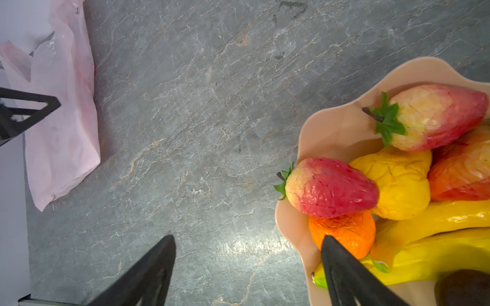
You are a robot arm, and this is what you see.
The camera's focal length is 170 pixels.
Suppose a robot must pull the orange seen at [353, 227], not push it, so it ends up further off-centre in the image. Which side of the orange seen at [353, 227] should the gripper hold, left or right? -> right
Laying a cloth over one half of the frame, left or right, which half leaves the part of the peach-coloured wavy plate seen at [337, 135] covered? -> right
